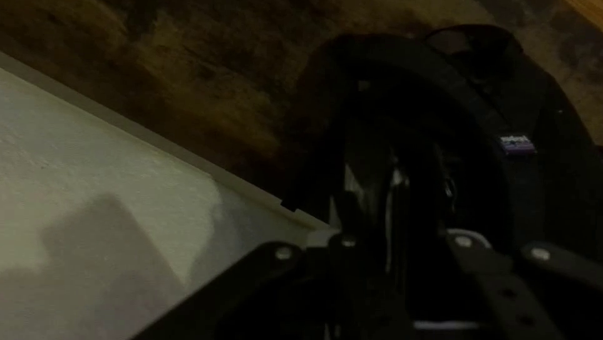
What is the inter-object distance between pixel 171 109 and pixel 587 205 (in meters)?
0.42

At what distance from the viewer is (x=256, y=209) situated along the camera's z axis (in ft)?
1.80

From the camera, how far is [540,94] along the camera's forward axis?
420 mm

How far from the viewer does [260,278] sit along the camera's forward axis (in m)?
0.11

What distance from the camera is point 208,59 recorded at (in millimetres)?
492

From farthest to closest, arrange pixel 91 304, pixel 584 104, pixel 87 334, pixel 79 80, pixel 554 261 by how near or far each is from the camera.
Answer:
1. pixel 584 104
2. pixel 79 80
3. pixel 91 304
4. pixel 87 334
5. pixel 554 261

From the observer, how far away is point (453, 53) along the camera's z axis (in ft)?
1.44

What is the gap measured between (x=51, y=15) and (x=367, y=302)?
0.49 metres

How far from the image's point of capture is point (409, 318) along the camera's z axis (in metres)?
0.09

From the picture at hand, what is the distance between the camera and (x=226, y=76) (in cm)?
49.9

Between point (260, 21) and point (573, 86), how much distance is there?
1.188ft

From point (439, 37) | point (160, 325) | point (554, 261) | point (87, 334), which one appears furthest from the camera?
point (439, 37)

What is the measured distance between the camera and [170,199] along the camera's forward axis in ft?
1.51

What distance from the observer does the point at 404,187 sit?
0.430 ft

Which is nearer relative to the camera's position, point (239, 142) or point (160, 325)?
point (160, 325)

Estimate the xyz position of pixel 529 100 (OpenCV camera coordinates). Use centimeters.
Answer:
(19.9, -6.1, 40.5)

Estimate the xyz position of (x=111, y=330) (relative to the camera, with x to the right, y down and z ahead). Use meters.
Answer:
(-0.120, 0.101, 0.285)

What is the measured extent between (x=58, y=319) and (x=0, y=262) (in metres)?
0.05

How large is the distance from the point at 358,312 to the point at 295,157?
1.476ft

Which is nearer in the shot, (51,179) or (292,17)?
(51,179)

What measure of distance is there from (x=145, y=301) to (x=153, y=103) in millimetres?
251

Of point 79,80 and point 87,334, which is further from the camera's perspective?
point 79,80

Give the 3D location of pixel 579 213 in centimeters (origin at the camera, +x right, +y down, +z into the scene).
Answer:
(24.6, 3.9, 40.8)
